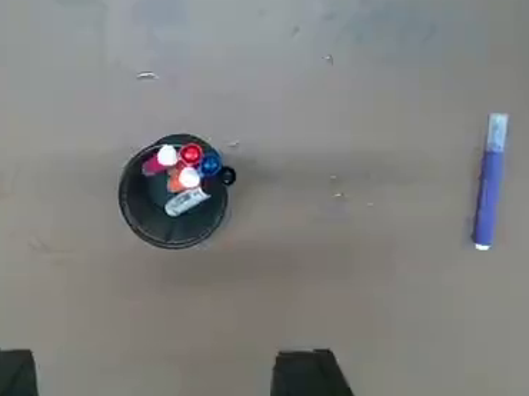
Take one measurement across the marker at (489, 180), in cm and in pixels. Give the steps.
True size: about 13.4 cm
Edges: (481, 249), (498, 113)
Size in pixels = sqrt((498 - 481)^2 + (249 - 113)^2) = 137 px
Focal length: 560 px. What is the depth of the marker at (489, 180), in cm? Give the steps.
Distance from the camera = focal length * true size / size in pixels = 560 * 13.4 / 137 = 54.8 cm
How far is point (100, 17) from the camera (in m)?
0.52
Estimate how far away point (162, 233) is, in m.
0.47
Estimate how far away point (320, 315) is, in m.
0.57
